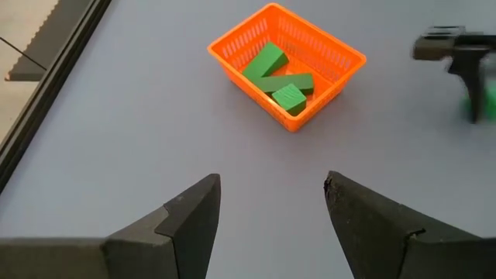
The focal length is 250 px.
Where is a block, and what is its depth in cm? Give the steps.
Position in the image: (271, 59)
Opposite edges: (255, 56), (273, 71)
Apparent size = √((273 − 255)² + (71 − 56)²) = 23 px
Physical size ≈ 3.2 cm
Distance from the camera = focal length × physical size / apparent size = 250 × 3.2 / 23 = 34.8 cm
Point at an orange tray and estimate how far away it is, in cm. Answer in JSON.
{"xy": [321, 55], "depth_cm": 30.9}
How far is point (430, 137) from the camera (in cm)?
28.0
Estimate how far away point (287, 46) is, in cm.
34.9
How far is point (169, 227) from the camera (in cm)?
6.2
